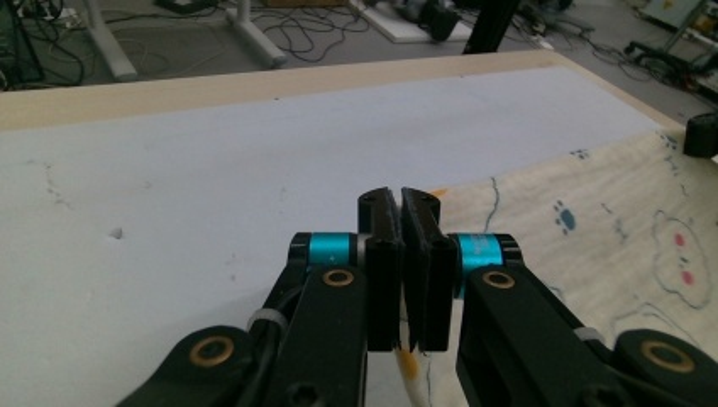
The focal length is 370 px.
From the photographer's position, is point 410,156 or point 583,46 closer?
point 410,156

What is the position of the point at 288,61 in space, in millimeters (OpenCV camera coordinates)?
(-323, -647, 1677)

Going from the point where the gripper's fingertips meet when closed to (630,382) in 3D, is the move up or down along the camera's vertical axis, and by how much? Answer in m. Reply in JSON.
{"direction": "down", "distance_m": 0.018}

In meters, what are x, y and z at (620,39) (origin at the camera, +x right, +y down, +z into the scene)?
(2.282, -1.429, 3.184)

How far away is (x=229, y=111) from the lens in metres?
0.256

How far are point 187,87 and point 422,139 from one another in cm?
18.4

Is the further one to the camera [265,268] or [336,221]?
[336,221]

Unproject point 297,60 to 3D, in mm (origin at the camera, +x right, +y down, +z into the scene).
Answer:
(-289, -664, 1703)

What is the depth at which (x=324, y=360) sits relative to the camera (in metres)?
0.052

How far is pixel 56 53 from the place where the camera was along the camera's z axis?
1.366m

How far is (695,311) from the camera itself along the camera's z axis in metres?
0.202

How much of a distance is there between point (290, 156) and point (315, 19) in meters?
2.120

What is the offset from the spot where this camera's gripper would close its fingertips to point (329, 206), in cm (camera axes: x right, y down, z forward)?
(-2.7, -0.6, 10.1)

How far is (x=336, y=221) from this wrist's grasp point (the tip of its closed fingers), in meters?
0.096

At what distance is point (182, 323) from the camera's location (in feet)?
0.493

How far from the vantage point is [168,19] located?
170.6 cm

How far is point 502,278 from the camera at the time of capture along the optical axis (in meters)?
0.073

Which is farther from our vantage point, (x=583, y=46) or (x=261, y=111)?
(x=583, y=46)

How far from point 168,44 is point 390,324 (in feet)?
5.976

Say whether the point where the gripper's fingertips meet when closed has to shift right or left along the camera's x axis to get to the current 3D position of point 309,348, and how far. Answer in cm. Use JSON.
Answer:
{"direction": "left", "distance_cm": 1.7}

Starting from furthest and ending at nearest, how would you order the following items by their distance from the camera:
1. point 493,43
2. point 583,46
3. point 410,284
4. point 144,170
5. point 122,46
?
point 583,46 → point 122,46 → point 493,43 → point 144,170 → point 410,284

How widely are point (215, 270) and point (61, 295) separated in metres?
0.059

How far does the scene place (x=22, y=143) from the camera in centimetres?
19.8

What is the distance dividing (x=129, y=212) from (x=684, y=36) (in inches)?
169.45

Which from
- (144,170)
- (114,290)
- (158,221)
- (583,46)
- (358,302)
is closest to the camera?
(358,302)

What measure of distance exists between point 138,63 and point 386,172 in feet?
5.084

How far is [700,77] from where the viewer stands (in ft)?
8.512
